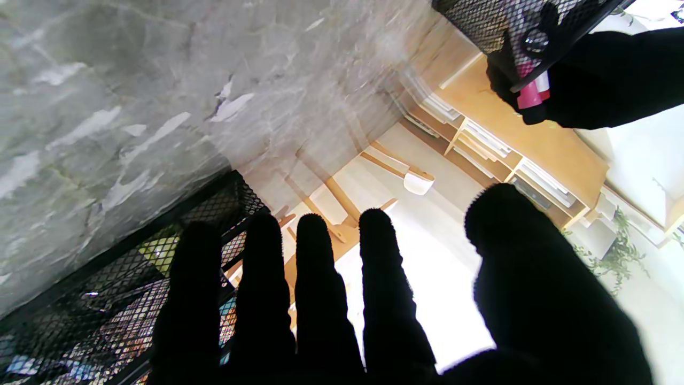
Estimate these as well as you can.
need distance pixel (86, 312) to pixel (20, 278)
Use centimeters. Tell me briefly.
I'd say 5.4 cm.

What's the as-the-crow-flies distance from pixel (169, 214) to pixel (592, 168)? Use centimeters. Tell me briefly.
It comes to 71.6 cm.

In the actual world, pixel (543, 30) is how far from pixel (274, 22)? Use centimeters. Tell me briefly.
That's roughly 18.5 cm.

whats closer to the camera pixel (20, 278) or pixel (543, 30)
Tell me briefly.
I'd say pixel (20, 278).

Find the distance between pixel (169, 214) and the camera. Use centimeters. Tell me briefly.
Close to 19.3 cm.

